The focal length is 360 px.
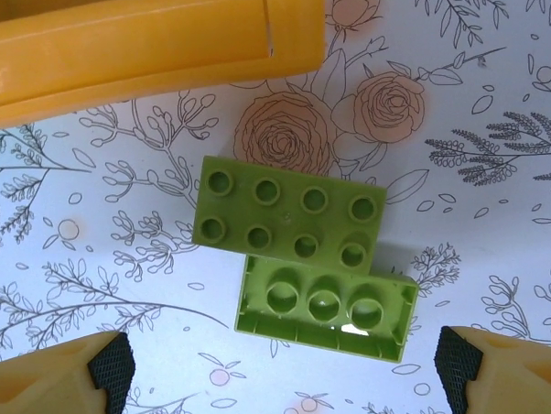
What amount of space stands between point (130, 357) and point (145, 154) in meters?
0.079

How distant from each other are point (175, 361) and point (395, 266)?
102mm

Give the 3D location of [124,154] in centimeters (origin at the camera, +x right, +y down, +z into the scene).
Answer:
(-6.0, -2.1, 14.4)

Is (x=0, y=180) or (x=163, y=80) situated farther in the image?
(x=0, y=180)

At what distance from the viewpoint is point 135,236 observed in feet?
0.486

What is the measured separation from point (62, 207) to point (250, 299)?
87 millimetres

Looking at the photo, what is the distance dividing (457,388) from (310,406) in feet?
0.277

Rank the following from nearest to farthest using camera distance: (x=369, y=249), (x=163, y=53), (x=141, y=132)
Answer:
(x=163, y=53), (x=369, y=249), (x=141, y=132)

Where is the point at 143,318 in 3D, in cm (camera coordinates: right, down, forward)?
(-5.7, 4.8, 15.3)

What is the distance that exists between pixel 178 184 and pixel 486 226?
0.121 meters

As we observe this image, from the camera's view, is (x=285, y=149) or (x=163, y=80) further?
(x=285, y=149)

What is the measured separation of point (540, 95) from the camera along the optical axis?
128 mm

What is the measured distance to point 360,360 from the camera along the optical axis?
14.7 cm

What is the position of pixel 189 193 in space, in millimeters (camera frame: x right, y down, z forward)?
(-35, -5, 144)

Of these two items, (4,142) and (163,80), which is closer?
(163,80)

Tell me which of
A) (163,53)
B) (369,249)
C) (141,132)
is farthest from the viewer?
(141,132)

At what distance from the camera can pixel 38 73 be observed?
102mm

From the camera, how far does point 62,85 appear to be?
10.5 centimetres

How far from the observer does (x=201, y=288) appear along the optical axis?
5.85 inches

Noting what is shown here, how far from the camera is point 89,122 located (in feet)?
0.470

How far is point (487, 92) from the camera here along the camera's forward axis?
0.130 meters

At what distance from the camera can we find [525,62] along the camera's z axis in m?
0.127

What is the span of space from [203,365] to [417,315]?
9.2 centimetres
